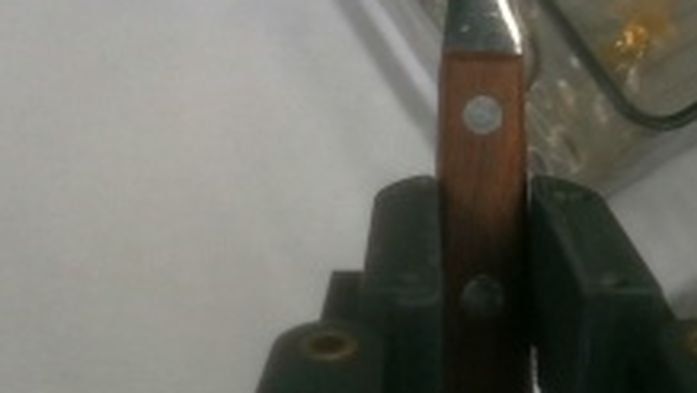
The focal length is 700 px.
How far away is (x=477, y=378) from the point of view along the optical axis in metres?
0.085

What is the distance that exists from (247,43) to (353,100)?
41mm

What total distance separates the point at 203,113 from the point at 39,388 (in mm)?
94

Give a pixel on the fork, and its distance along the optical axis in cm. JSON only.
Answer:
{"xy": [481, 75], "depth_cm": 8.7}

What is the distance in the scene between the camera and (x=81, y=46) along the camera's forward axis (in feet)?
0.790

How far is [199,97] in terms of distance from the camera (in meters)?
0.233

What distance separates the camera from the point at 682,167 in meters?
0.215

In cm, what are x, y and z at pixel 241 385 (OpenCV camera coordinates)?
(-3.0, 5.5, 20.6)

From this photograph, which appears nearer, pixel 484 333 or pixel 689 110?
pixel 484 333

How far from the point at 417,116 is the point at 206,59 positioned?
0.073m

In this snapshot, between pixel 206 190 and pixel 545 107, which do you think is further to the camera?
pixel 206 190

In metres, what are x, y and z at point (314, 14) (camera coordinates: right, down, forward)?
(-0.011, -0.062, 0.239)

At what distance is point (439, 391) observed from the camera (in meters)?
0.072

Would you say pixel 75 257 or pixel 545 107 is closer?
pixel 545 107

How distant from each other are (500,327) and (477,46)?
3.6cm

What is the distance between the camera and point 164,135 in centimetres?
23.0

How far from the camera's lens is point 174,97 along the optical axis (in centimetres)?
23.4

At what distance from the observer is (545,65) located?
16.5cm
